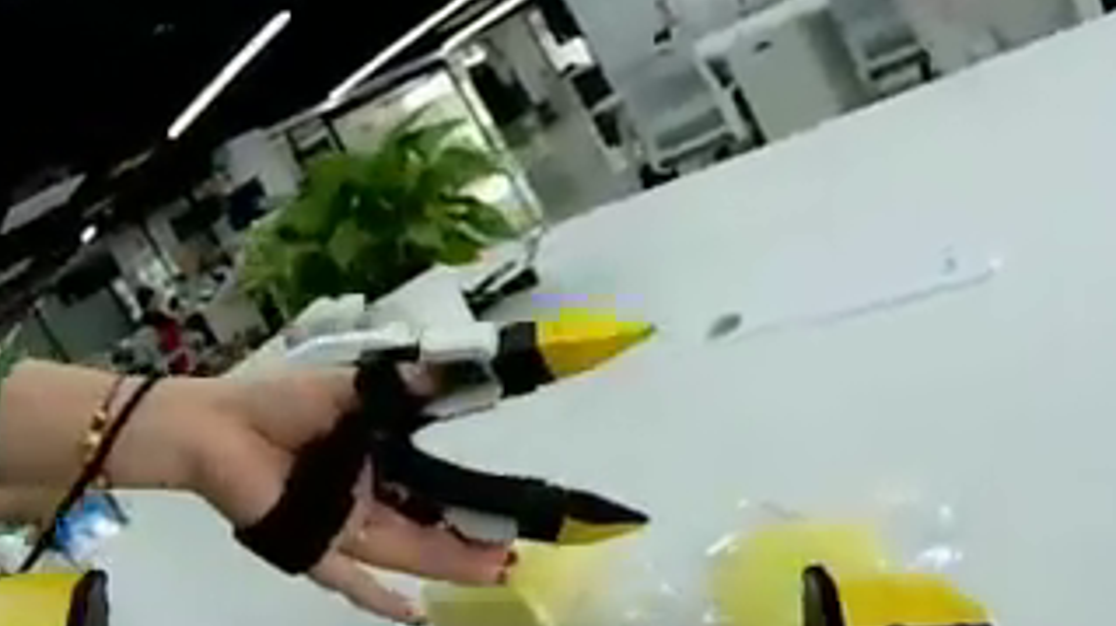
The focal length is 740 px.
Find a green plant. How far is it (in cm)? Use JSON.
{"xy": [383, 215], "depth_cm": 92.3}
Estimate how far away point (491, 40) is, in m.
5.500
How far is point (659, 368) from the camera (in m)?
0.631
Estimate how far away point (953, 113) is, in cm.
74.6
